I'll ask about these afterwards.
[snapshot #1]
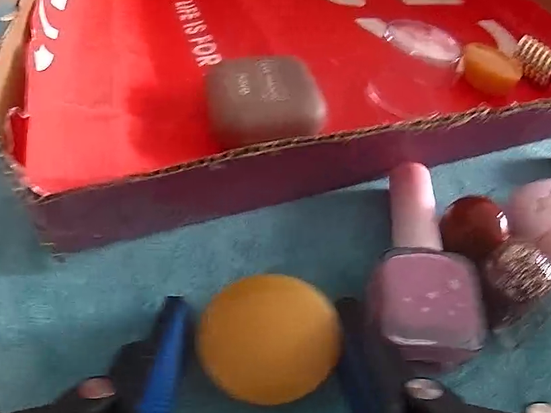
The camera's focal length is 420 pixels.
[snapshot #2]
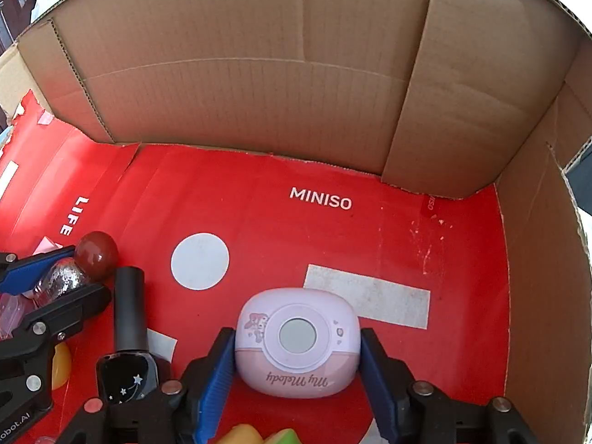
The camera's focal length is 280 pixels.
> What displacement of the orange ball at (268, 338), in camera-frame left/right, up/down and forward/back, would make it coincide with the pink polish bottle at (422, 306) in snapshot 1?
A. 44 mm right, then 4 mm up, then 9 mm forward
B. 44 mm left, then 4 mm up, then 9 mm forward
A
